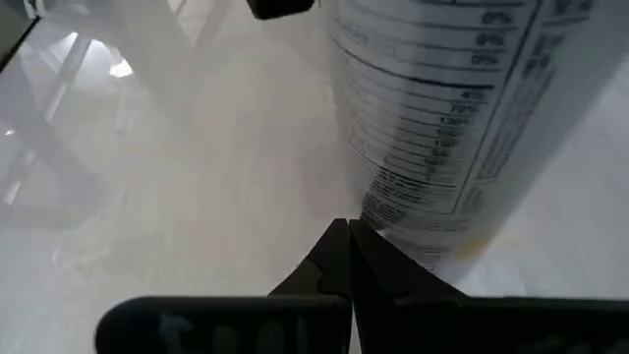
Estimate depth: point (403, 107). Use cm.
The depth of point (403, 107) is 6.7 cm.
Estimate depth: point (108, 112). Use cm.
The depth of point (108, 112) is 23.1 cm.
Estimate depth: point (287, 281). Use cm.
The depth of point (287, 281) is 6.4 cm.
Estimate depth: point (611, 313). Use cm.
The depth of point (611, 313) is 3.4 cm.
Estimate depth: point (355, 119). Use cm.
The depth of point (355, 119) is 8.0 cm.
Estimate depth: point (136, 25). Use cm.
The depth of point (136, 25) is 30.3 cm.
